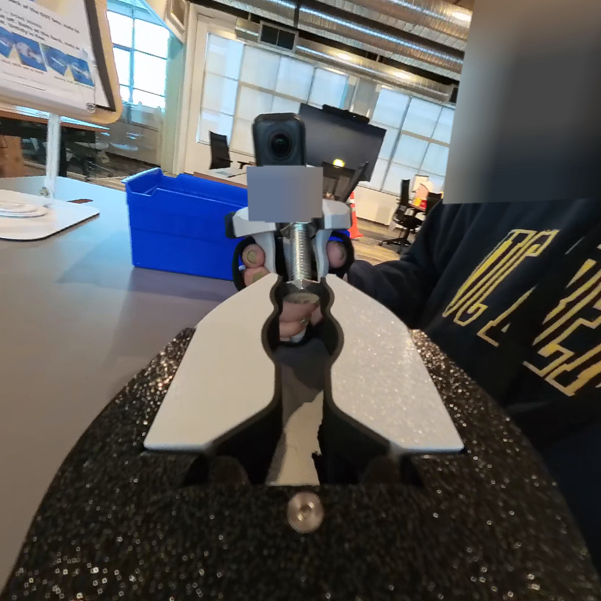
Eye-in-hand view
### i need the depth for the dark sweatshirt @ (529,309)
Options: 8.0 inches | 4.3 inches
8.0 inches

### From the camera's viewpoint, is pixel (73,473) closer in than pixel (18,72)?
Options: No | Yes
Yes

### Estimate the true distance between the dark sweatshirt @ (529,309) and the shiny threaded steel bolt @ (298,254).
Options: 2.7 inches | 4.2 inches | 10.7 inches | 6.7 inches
6.7 inches

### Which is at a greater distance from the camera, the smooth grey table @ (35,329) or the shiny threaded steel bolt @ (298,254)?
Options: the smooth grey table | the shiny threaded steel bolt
the smooth grey table

